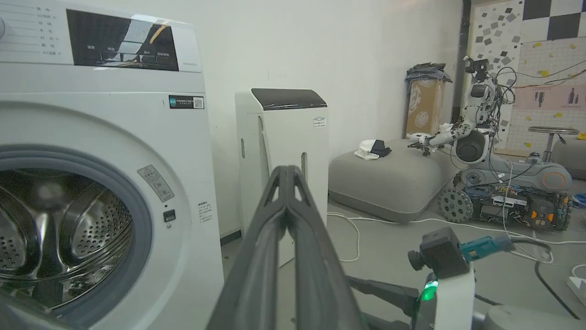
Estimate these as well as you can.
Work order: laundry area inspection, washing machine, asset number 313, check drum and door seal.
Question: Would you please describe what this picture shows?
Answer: The picture shows a room with an open front-loading washing machine on the left, a tall white appliance by the wall, a grey cushioned seat, and a wheeled robot with an arm on the right, with dark gripper fingers in the foreground.

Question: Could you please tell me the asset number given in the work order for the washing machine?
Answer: The asset number given is 313.

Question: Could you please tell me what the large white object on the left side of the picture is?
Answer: It is a front-loading washing machine.

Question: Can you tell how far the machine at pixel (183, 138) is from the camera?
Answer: Its depth is about 0.43 meters.

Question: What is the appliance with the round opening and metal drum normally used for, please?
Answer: Washing clothes

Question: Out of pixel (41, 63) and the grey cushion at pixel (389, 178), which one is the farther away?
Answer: I think the grey cushion at pixel (389, 178).

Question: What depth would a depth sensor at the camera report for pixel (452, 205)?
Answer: I'd estimate 1.29 meters.

